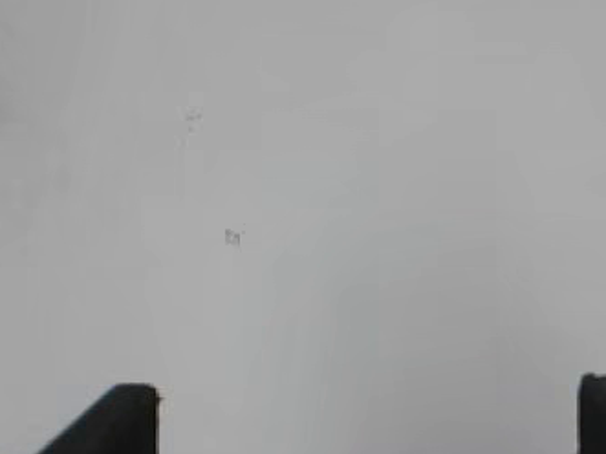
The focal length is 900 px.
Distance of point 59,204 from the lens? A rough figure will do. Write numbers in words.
Forty-four centimetres

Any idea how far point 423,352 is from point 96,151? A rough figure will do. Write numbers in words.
Twenty centimetres

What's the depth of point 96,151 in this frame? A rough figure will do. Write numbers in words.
Forty-six centimetres

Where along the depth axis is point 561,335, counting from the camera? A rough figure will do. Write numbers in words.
Thirty-nine centimetres

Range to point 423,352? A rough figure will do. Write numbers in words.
Thirty-nine centimetres

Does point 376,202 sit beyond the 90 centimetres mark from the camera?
No

